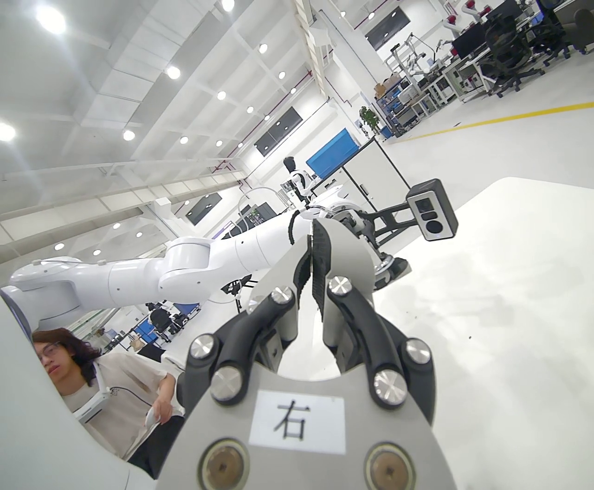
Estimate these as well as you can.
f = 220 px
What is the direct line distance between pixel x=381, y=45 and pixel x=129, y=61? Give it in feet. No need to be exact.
19 feet
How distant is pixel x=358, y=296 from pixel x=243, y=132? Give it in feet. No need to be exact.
22 feet
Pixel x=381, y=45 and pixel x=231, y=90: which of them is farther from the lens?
Pixel x=381, y=45
